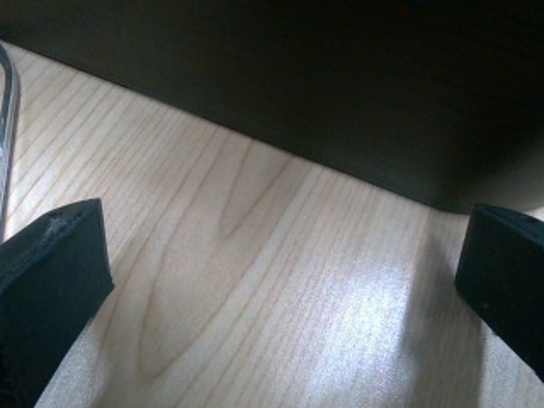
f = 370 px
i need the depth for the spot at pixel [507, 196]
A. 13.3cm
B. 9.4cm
B.
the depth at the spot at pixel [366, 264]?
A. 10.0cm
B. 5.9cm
A.
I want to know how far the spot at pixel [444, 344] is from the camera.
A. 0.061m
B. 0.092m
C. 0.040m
B.
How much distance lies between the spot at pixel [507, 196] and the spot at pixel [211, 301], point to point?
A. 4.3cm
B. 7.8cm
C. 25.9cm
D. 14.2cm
B.
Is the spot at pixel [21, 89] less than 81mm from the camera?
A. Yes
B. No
B.
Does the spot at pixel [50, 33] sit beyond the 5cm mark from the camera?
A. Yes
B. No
A.
